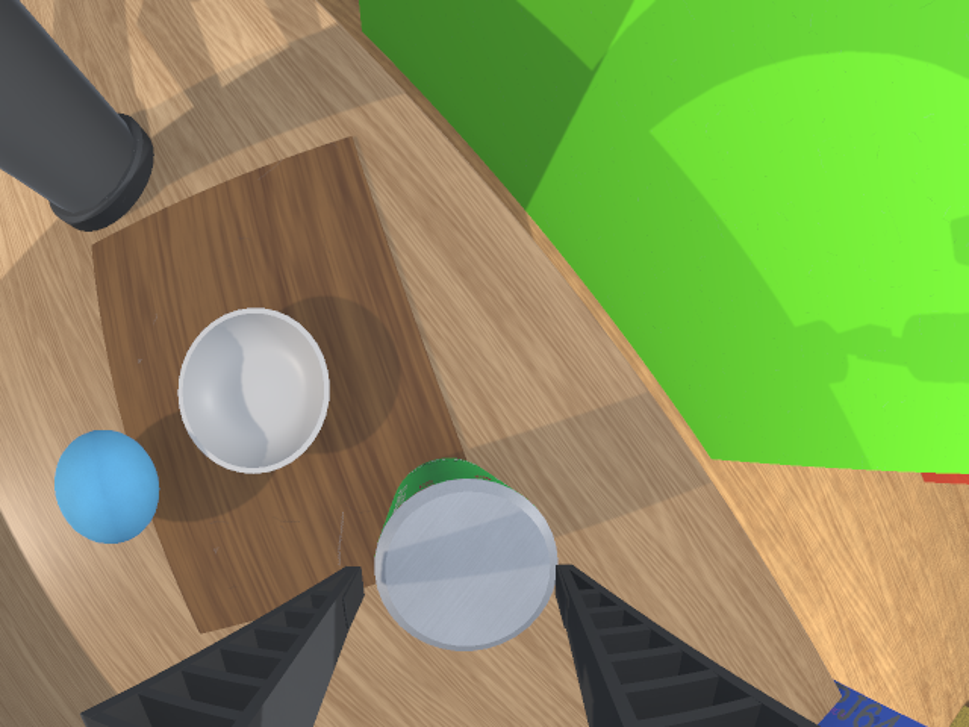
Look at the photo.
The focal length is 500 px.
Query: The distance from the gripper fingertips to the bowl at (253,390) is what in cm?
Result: 18.4 cm
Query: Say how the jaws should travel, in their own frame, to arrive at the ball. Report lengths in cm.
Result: left by 18.7 cm, up by 0.5 cm and forward by 5.0 cm
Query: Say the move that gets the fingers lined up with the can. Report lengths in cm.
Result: right by 0.2 cm and up by 0.4 cm
